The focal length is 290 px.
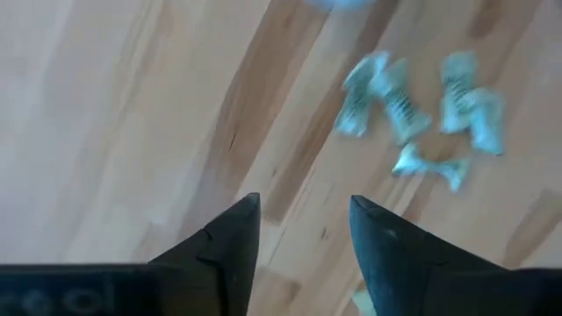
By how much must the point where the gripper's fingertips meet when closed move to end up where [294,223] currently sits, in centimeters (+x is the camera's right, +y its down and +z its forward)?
(0.0, 3.4, 13.3)

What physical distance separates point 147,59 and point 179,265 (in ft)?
0.696

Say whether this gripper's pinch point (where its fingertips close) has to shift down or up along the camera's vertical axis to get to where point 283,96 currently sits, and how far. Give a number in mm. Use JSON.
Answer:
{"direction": "up", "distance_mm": 70}

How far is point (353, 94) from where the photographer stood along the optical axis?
0.221 metres

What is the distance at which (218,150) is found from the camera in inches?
9.20

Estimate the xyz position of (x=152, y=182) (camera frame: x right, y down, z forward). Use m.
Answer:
(-0.109, 0.018, 0.238)

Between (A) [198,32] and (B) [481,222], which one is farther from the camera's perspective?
(B) [481,222]

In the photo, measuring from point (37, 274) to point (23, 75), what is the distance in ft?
0.896

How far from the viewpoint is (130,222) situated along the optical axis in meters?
0.243

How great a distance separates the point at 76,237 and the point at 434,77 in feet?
1.077

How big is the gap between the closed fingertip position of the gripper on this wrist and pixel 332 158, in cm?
13.0

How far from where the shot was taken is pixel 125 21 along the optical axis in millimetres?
220

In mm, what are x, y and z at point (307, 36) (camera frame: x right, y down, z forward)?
(20, -97, 221)

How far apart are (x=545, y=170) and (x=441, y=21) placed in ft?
0.500

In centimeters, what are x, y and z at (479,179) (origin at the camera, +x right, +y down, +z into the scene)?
(16.5, 1.6, 23.7)

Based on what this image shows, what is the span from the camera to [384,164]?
0.235m

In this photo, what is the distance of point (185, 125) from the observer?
0.231 m

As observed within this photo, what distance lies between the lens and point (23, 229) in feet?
0.803

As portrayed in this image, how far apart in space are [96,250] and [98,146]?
0.092 meters

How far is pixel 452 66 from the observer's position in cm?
22.2

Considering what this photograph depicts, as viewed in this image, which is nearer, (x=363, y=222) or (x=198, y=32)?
(x=363, y=222)

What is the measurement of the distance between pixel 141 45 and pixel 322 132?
15.9 cm

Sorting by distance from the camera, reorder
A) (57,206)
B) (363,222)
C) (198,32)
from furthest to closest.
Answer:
1. (57,206)
2. (198,32)
3. (363,222)

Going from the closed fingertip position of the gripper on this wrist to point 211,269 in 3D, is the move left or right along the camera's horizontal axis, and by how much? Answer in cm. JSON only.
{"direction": "left", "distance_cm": 2.4}

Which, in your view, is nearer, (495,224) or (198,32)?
(198,32)

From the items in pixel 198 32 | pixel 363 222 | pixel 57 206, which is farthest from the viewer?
pixel 57 206

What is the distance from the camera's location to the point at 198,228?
0.243 meters
